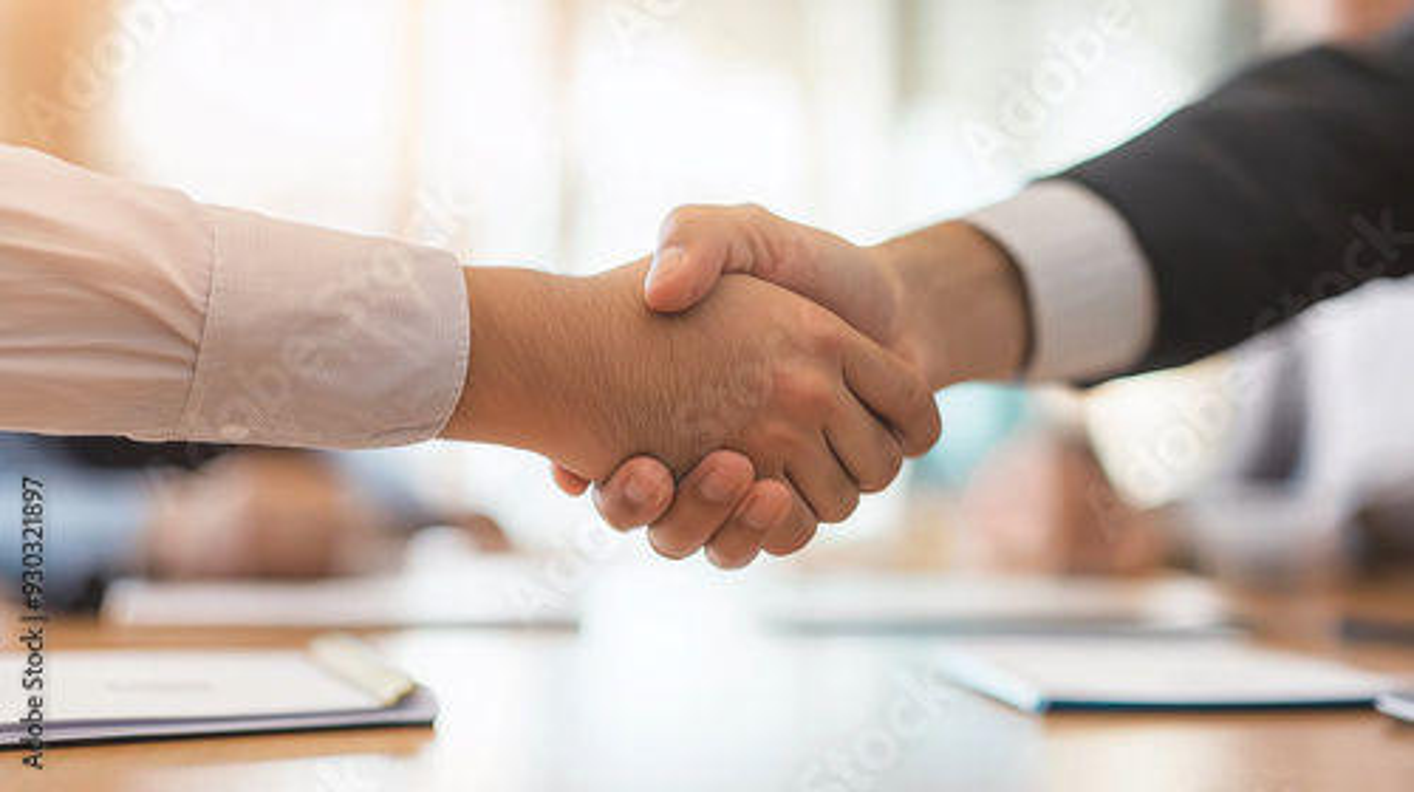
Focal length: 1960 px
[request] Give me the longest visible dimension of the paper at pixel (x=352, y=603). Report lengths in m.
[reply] Approximately 0.246 m.
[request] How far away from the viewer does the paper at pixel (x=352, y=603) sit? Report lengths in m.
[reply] Approximately 1.038 m.
